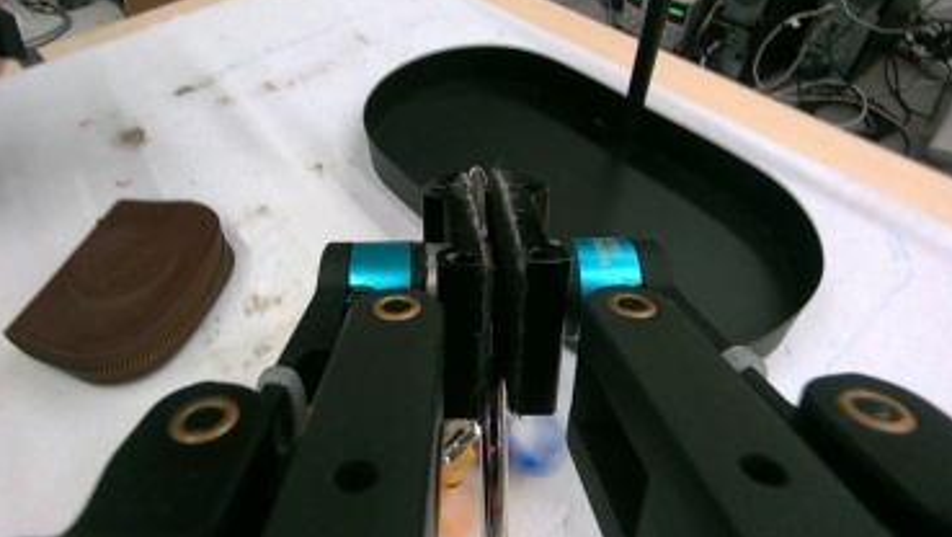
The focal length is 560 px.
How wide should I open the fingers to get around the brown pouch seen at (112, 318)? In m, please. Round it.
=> 0.11
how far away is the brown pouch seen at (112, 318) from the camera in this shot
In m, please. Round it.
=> 0.27
